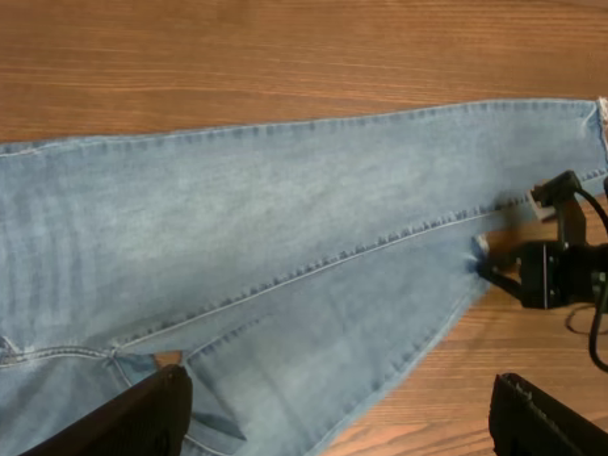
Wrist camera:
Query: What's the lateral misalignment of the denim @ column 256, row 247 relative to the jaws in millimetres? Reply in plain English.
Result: It's 95 mm left.
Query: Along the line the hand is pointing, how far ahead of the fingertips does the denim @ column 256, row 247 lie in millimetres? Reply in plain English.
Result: Close to 343 mm.
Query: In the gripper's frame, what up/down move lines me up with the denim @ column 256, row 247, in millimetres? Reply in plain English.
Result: Move the gripper 143 mm down.
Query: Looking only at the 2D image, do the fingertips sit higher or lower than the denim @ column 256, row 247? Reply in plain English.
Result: The fingertips are lower in the 2D image.
